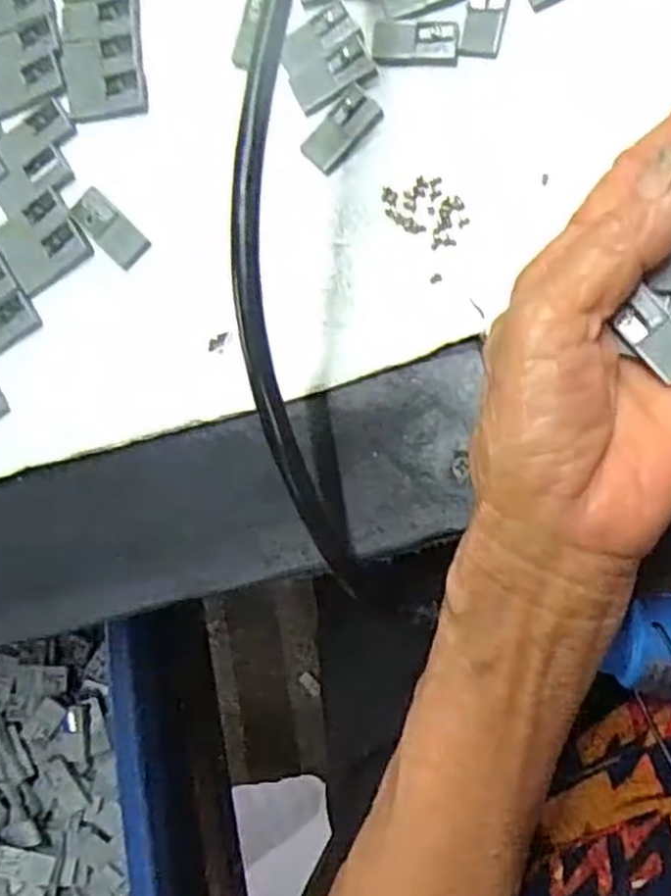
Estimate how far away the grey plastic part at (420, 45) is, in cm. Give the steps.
Edge pixels: (371, 42), (457, 45)
Actual span ~ 2.8 cm
Span in the image = sqrt((457 - 371)**2 + (45 - 42)**2) = 86 px
Focal length ~ 750 px
Depth = focal length * actual span / span in the image = 750 * 2.8 / 86 = 24.4 cm
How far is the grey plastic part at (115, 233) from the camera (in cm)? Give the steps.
Edge pixels: (79, 198), (139, 259)
Actual span ~ 2.9 cm
Span in the image = sqrt((139 - 79)**2 + (259 - 198)**2) = 86 px
Depth = focal length * actual span / span in the image = 750 * 2.9 / 86 = 25.3 cm
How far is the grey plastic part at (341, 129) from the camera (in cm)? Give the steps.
Edge pixels: (371, 97), (311, 163)
Actual span ~ 2.9 cm
Span in the image = sqrt((371 - 311)**2 + (163 - 97)**2) = 89 px
Depth = focal length * actual span / span in the image = 750 * 2.9 / 89 = 24.4 cm
